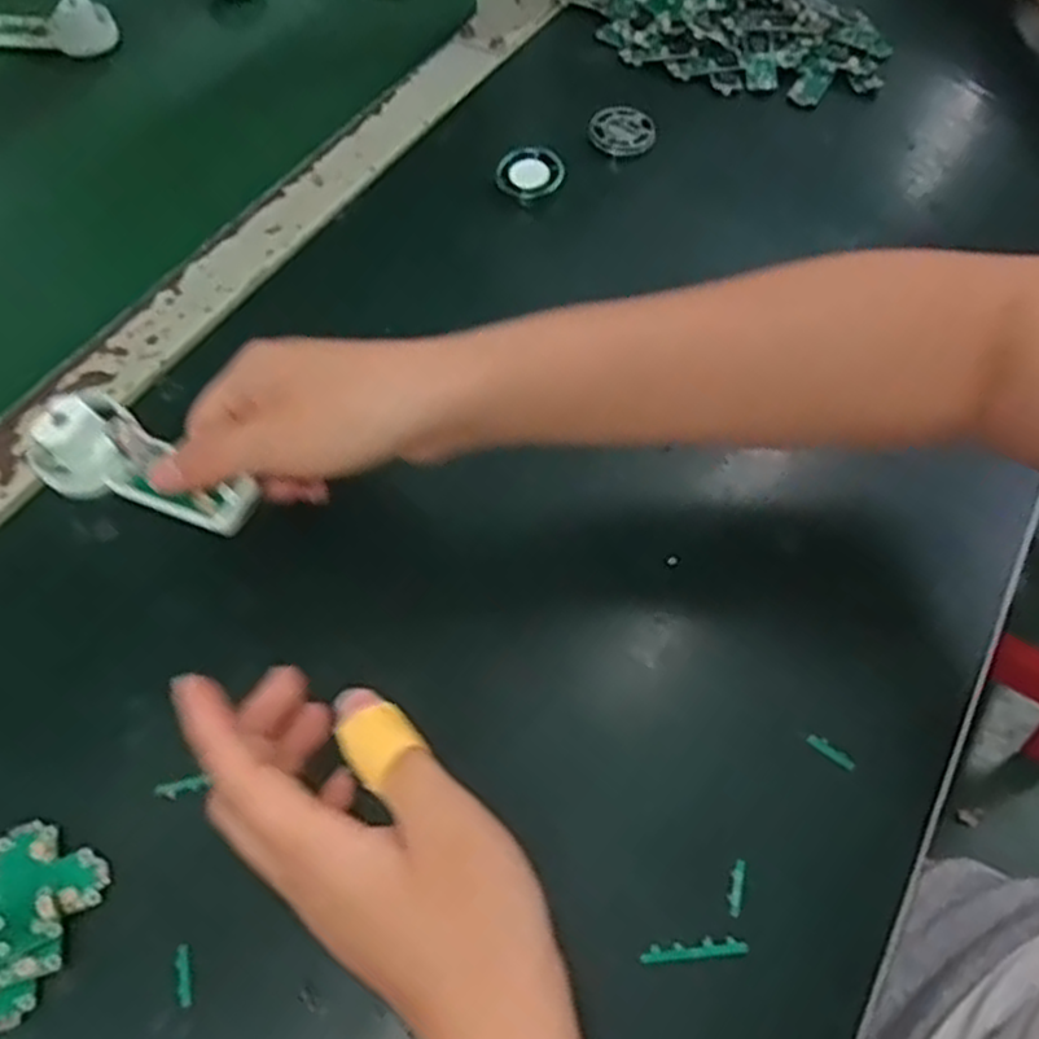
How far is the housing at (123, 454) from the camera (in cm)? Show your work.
Edge pixels: (38, 415), (236, 533)
Real size ~ 8.8 cm
Size in the image = sqrt((236 - 38)**2 + (533 - 415)**2) = 230 px
Focal length ~ 940 px
Distance = focal length * real size / size in the image = 940 * 8.8 / 230 = 36.0 cm
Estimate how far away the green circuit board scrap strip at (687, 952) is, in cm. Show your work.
Edge pixels: (639, 956), (747, 944)
Real size ~ 3.8 cm
Size in the image = sqrt((747 - 639)**2 + (956 - 944)**2) = 109 px
Distance = focal length * real size / size in the image = 940 * 3.8 / 109 = 32.8 cm
